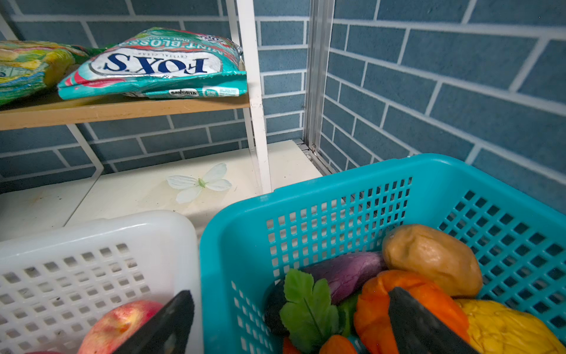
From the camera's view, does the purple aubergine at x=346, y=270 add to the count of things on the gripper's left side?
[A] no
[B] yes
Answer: A
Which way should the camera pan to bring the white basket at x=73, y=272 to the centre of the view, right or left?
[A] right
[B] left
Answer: B
